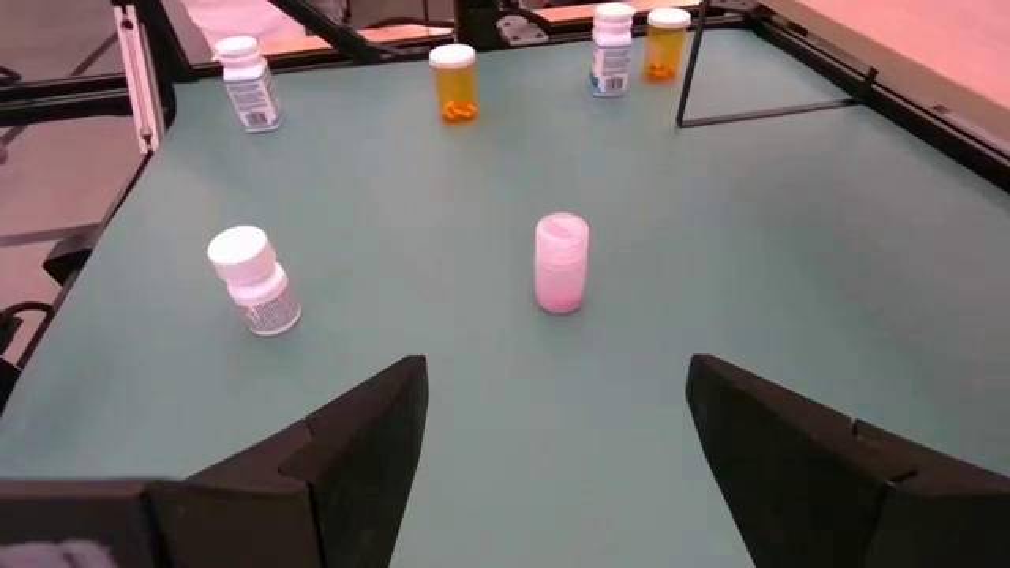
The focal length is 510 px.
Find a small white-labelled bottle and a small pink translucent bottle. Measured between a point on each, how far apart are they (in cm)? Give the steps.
Small white-labelled bottle: at (246, 76), depth ≈ 49.5 cm
Small pink translucent bottle: at (562, 229), depth ≈ 30.6 cm
Difference in the image plane ≈ 33.4 cm
Depth difference = 49.5 - 30.6 = 18.9 cm
Straight-line distance = √(difference in the image plane² + depth difference²) = √(33.4² + 18.9²) = 38.4 cm
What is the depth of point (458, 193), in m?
0.441
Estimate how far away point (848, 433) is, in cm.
6.9
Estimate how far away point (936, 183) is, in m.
0.429
